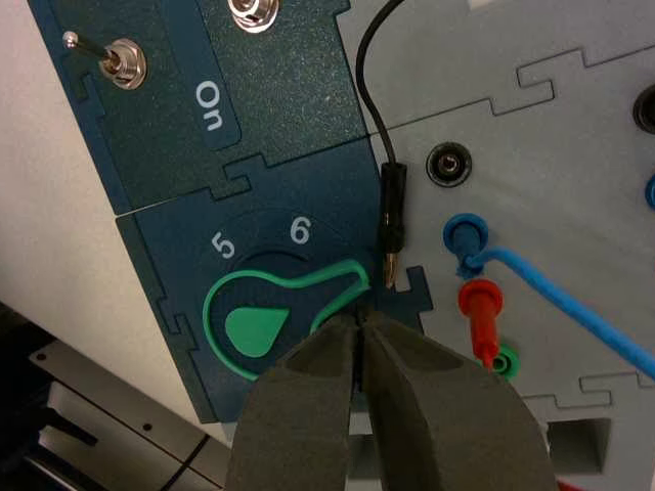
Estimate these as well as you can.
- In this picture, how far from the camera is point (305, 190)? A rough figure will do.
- 15 cm
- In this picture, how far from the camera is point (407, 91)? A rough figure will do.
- 13 cm
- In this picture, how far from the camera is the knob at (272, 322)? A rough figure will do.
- 14 cm
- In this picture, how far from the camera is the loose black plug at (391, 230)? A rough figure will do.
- 14 cm
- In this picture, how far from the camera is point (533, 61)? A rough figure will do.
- 12 cm
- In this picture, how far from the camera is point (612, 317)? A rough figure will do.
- 13 cm
